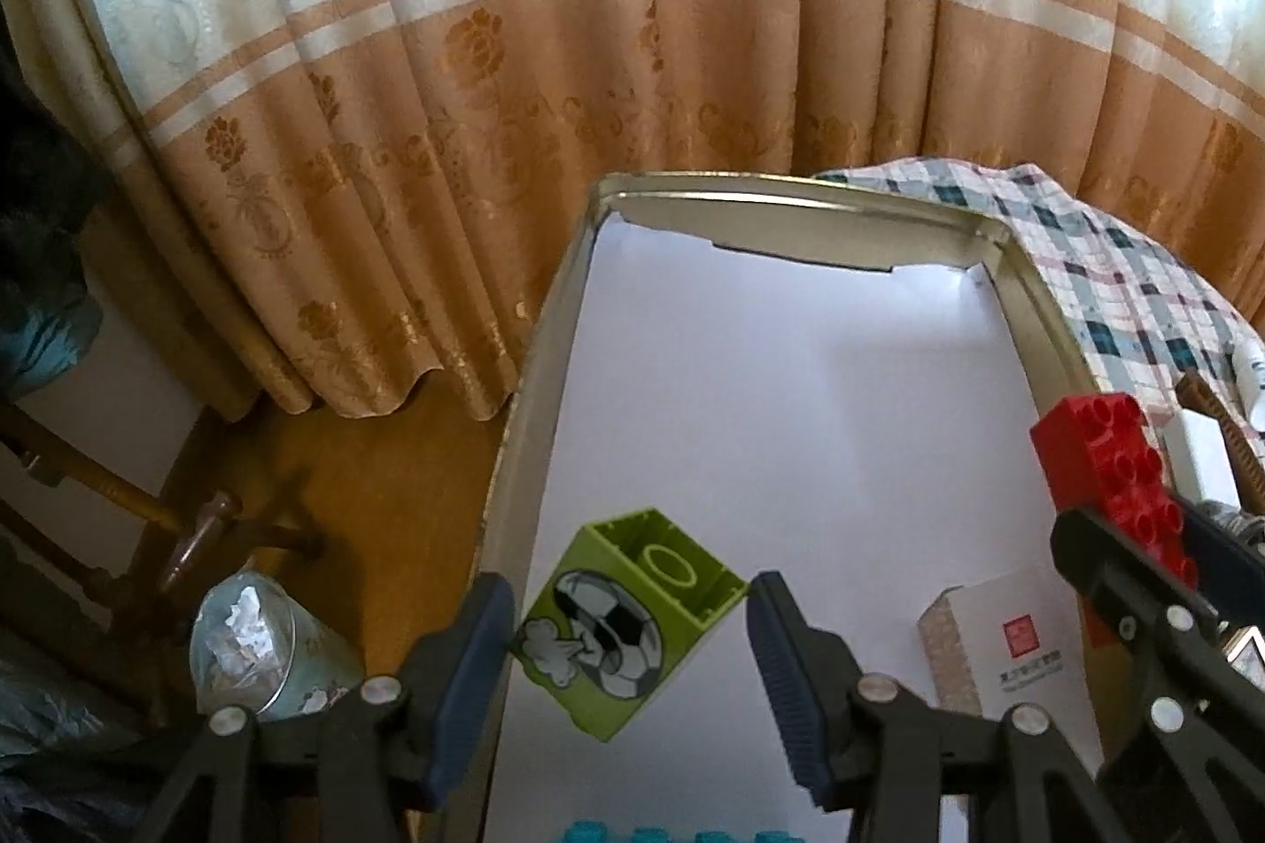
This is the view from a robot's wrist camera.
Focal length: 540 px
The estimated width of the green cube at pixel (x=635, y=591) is 3 cm.
